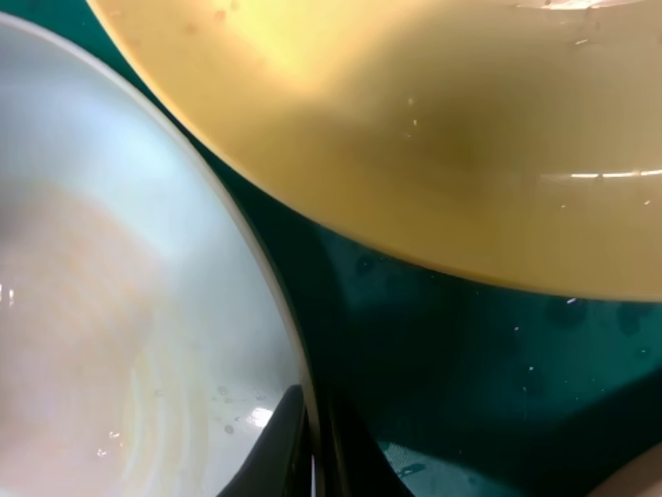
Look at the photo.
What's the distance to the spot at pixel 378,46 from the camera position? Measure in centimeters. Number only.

8.5

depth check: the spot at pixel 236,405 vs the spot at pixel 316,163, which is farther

spot at pixel 236,405

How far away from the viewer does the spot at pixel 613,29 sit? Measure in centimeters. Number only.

7.5

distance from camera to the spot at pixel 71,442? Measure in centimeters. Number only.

11.9

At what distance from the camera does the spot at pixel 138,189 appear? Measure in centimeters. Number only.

10.2

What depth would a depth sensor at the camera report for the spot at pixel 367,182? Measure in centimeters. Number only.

8.4

